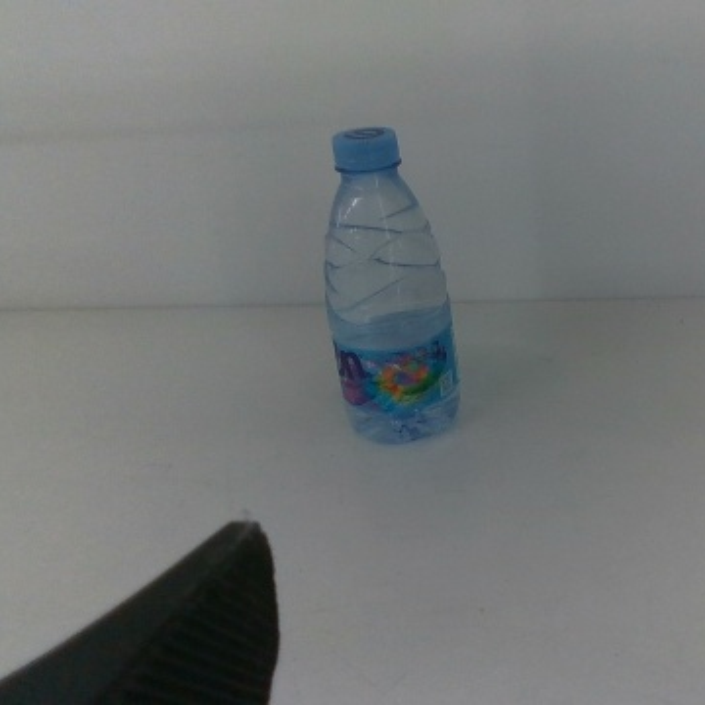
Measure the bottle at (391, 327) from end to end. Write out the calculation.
True size ~ 16.4 cm
Edge pixels: (357, 131), (411, 439)
Size in pixels = sqrt((411 - 357)**2 + (439 - 131)**2) = 313 px
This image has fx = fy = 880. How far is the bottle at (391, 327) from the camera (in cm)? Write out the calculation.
Depth = focal length * true size / size in pixels = 880 * 16.4 / 313 = 46.1 cm
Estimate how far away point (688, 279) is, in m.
0.64
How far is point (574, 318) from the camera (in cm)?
62.8
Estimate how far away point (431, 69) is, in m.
0.58
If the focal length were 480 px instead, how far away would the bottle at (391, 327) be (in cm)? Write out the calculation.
Depth = focal length * true size / size in pixels = 480 * 16.4 / 313 = 25.2 cm
